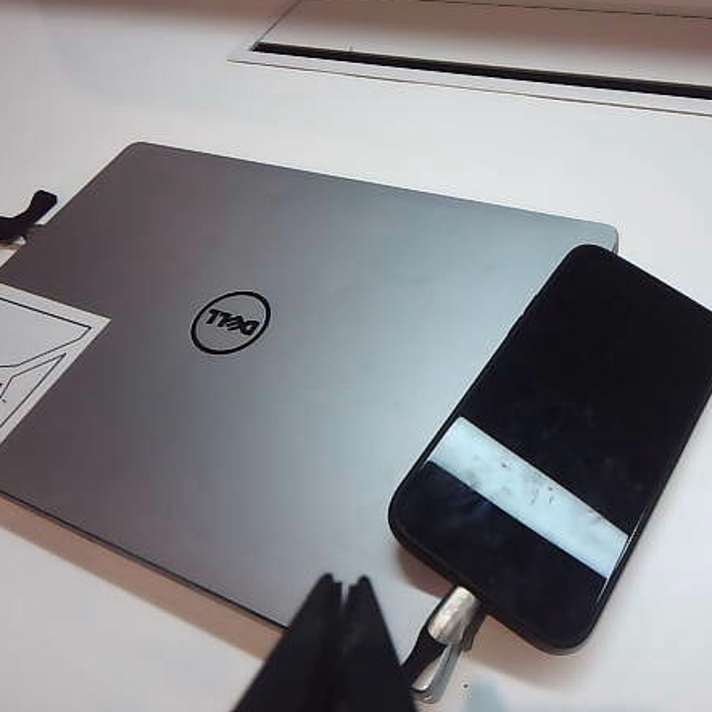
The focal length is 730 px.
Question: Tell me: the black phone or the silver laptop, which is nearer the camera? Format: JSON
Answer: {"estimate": "black phone"}

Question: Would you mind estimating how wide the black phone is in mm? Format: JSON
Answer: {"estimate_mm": 80}

